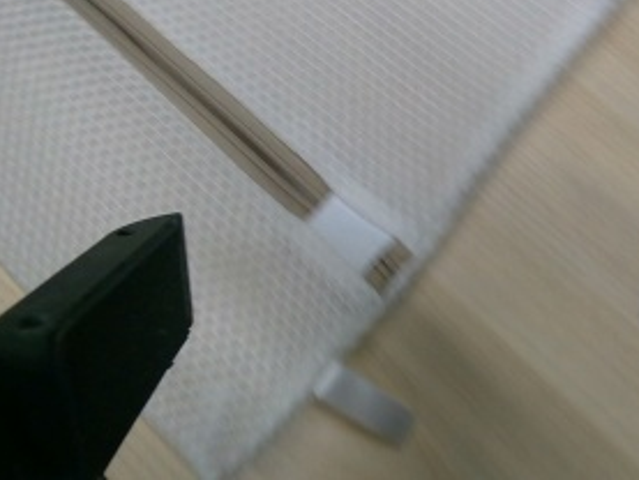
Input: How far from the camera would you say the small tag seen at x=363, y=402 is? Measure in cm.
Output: Looking through the camera, the small tag seen at x=363, y=402 is about 14.8 centimetres away.
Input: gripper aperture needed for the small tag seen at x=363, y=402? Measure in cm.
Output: The small tag seen at x=363, y=402 has a width of 1.3 centimetres.
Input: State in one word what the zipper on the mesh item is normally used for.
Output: Closing
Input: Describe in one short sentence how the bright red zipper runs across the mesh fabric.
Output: The zipper is tan or brown rather than bright red, and it runs diagonally across the mesh fabric.
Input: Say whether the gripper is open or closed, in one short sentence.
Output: Only one dark gripper finger is clearly visible, so I can't tell whether the gripper is open or closed.
